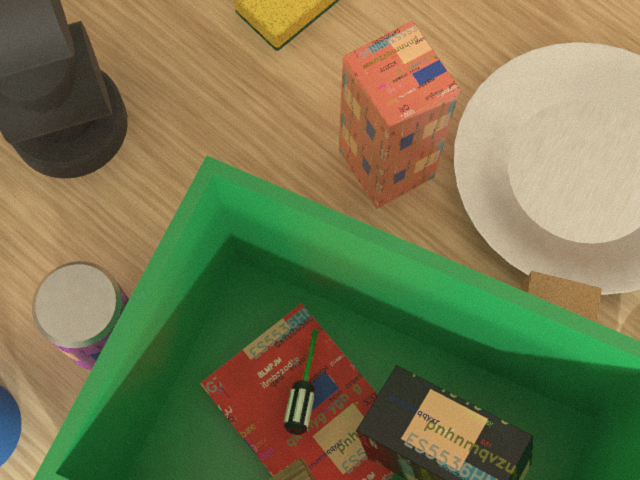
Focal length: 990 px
Which is farther away in this picture, the can at column 78, row 309 or the surface at column 174, row 135? Reply in plain English.
Between the can at column 78, row 309 and the surface at column 174, row 135, the more distant from the lens is the surface at column 174, row 135.
Is the box at column 440, row 435 nearer the camera than the surface at column 547, row 399 is? (Y/N)
Y
Can you tell how far the surface at column 283, row 172 is from the camera, in inches? Reply in plain English.
The distance from the camera to the surface at column 283, row 172 is 38 inches.
Range to the book at column 266, row 395, in inches? Reply in plain English.
The camera sees the book at column 266, row 395 at a depth of 35 inches.
Is the screwdriver at column 302, row 395 more distant from the camera than 40 inches? (Y/N)
N
Where along the depth axis is the surface at column 332, row 219, counting from the camera, in inches? Reply in plain English.
The estimated depth of the surface at column 332, row 219 from the camera is 28 inches.
Along the viewing direction, how far away is the surface at column 441, row 317, in inches? Reply in plain English.
The surface at column 441, row 317 lies at roughly 32 inches from the camera.
Guess how far the surface at column 354, row 212 is from the lens. Use inches. Reply in plain English.
The distance between the camera and the surface at column 354, row 212 comes out to 37 inches.
